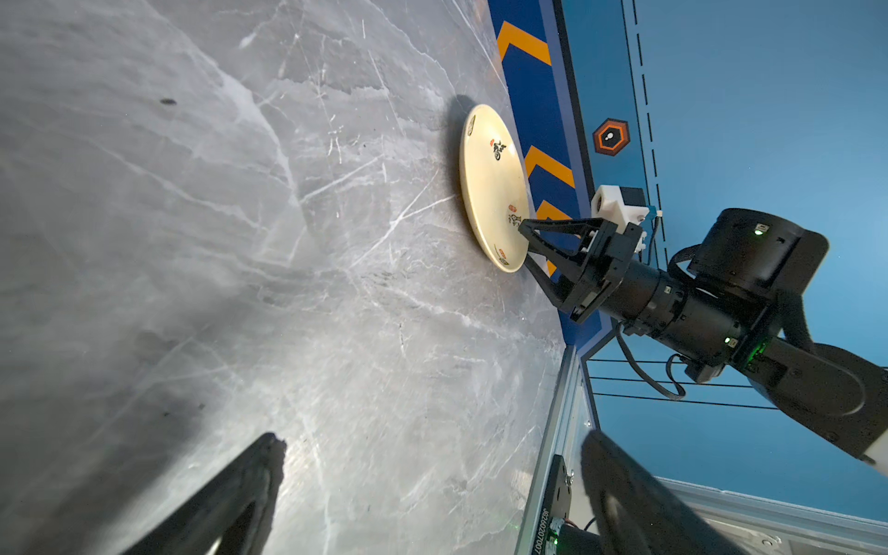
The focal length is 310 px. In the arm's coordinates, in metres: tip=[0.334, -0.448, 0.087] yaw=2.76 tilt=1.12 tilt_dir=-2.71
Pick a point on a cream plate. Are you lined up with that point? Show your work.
Cream plate: pixel (491, 172)
Where the gripper would land if lowered vertically: (297, 425)
Gap right in the picture ≈ 0.193 m
Gap up in the picture ≈ 0.202 m
Picture right, in the arm's axes = (cos(yaw), sin(yaw)) = (cos(2.76), sin(2.76)) = (-0.928, 0.372)
Picture up, in the arm's axes = (-sin(yaw), cos(yaw)) = (-0.372, -0.928)
Move = gap right × picture right + gap up × picture up = 0.193 × (-0.928, 0.372) + 0.202 × (-0.372, -0.928) = (-0.254, -0.116) m
Target = tip + move = (0.334, -0.448) + (-0.254, -0.116) = (0.080, -0.564) m
Distance to move = √((-0.254)² + (-0.116)²) = 0.279 m
Lined up (within 0.02 m)? 0.279 ≥ 0.02, so no
